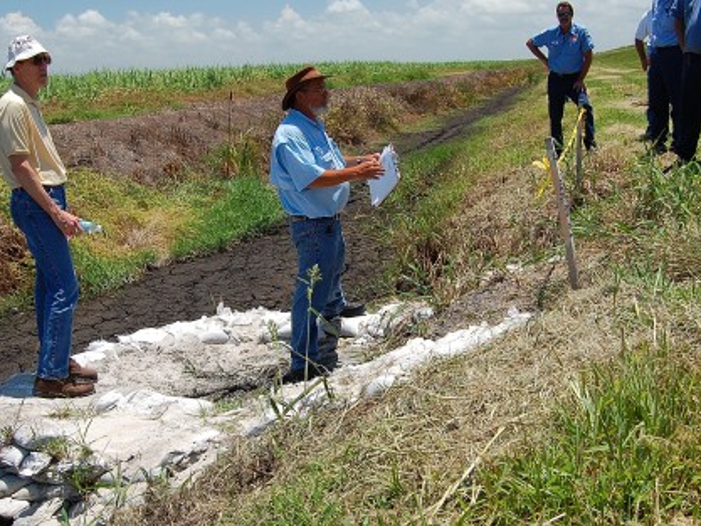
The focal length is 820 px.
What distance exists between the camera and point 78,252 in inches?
326

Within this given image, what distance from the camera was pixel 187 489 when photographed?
3461 mm

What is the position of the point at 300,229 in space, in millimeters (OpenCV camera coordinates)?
(-297, -197, 4809)

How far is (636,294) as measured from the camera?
146 inches

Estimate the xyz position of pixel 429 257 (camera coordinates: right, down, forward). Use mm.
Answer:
(707, -44, 7294)

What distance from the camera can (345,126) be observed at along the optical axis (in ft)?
58.2

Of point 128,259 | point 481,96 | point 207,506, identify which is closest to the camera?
point 207,506

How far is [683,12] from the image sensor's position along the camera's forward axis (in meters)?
6.94

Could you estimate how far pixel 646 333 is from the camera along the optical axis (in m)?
3.18

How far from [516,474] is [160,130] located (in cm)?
1183

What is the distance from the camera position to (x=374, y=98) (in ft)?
68.1

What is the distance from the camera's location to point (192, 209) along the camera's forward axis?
35.1 ft

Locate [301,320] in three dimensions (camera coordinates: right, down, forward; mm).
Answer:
(-293, 345, 4905)

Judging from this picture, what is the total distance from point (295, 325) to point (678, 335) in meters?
2.42

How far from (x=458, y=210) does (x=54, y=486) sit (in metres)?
5.06

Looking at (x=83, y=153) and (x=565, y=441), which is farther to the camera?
(x=83, y=153)

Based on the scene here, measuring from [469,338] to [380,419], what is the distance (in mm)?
1198

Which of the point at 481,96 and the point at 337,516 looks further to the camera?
the point at 481,96

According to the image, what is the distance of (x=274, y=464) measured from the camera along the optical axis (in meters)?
3.27

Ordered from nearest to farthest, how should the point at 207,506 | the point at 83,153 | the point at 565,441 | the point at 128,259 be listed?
the point at 565,441
the point at 207,506
the point at 128,259
the point at 83,153

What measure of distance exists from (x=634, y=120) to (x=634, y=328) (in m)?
9.06

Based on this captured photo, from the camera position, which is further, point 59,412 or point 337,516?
point 59,412

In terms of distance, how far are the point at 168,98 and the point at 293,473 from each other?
62.4 ft
